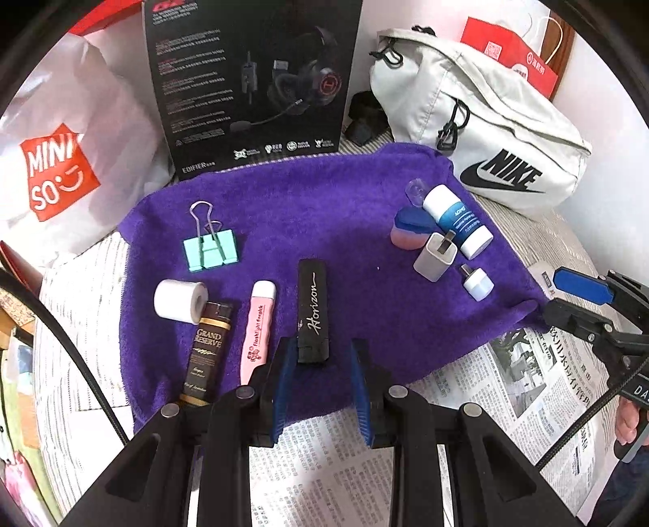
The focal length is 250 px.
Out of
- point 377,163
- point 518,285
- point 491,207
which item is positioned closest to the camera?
point 518,285

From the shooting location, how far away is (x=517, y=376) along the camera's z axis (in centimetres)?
16.3

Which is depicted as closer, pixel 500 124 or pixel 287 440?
pixel 287 440

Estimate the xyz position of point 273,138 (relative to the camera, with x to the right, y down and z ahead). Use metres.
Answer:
(-0.055, -0.167, 0.252)

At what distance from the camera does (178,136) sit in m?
0.199

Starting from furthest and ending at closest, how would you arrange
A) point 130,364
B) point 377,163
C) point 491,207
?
point 491,207 → point 377,163 → point 130,364

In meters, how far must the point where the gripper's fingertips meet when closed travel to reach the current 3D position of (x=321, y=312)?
0.039

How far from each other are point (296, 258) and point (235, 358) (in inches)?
3.65

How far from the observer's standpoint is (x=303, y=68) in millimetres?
184

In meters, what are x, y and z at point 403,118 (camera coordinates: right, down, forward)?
(0.104, -0.205, 0.250)

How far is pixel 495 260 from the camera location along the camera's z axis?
205 mm

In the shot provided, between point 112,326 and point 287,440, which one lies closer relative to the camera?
point 287,440

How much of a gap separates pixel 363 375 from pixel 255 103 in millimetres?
264

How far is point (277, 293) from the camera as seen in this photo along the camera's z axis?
18.3 cm

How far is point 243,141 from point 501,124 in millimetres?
313

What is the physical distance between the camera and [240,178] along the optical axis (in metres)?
0.209

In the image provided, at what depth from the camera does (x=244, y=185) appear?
0.213 metres

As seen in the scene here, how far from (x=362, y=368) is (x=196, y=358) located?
111 mm

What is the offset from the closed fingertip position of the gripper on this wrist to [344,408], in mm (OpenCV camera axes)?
(16, 47, 16)

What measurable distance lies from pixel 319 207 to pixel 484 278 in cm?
16.6

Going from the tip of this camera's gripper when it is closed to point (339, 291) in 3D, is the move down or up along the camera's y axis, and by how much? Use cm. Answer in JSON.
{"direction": "up", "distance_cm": 2.8}

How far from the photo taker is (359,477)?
0.410ft

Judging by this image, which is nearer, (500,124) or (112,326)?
(112,326)

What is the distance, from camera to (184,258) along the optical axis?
0.190 metres

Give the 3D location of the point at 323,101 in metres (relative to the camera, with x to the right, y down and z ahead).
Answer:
(0.004, -0.204, 0.228)

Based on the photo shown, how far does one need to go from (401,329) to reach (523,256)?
0.724 ft

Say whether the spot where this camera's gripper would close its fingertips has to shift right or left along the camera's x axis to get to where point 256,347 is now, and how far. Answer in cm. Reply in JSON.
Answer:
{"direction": "left", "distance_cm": 4.1}
